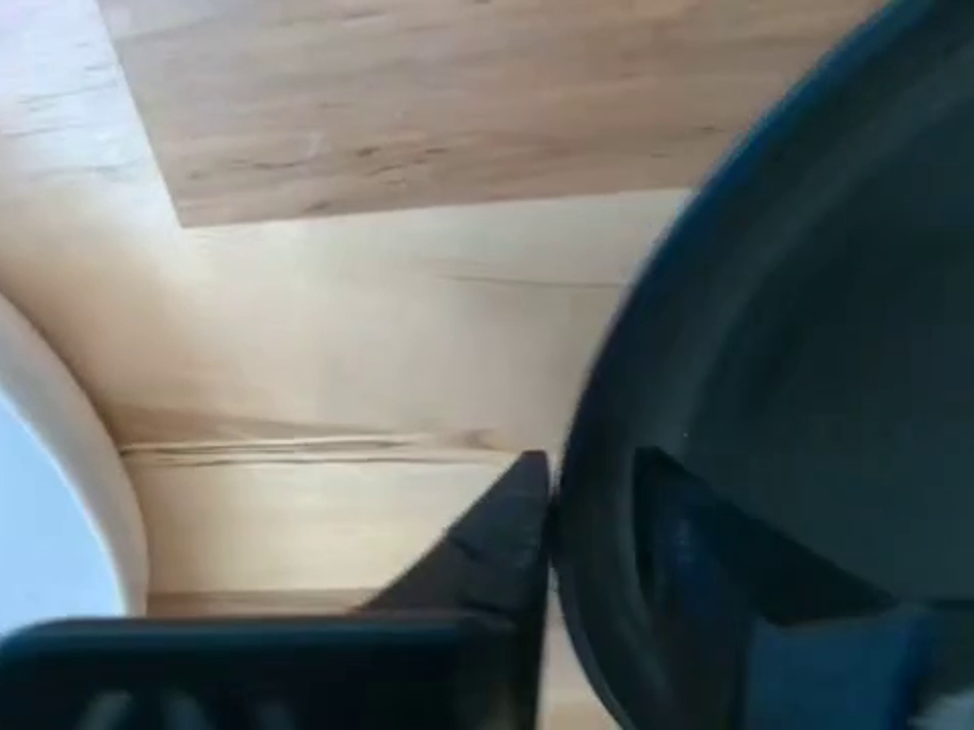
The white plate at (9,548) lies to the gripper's left.
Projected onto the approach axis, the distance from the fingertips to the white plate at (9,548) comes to 3.2 cm.
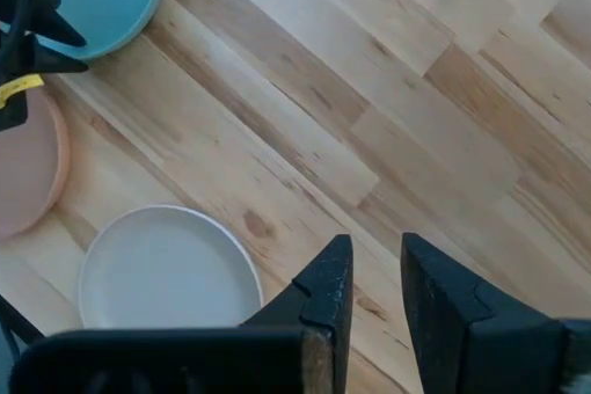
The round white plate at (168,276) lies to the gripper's left.
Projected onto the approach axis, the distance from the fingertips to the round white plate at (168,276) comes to 21.8 cm.
